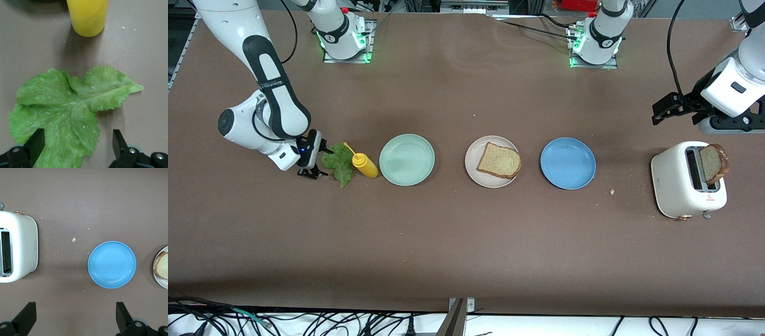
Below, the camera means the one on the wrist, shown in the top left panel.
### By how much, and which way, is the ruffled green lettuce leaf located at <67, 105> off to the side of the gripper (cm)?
1.6 to the left

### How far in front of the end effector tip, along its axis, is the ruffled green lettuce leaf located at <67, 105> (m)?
0.005

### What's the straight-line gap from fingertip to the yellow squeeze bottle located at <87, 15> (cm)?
13.4

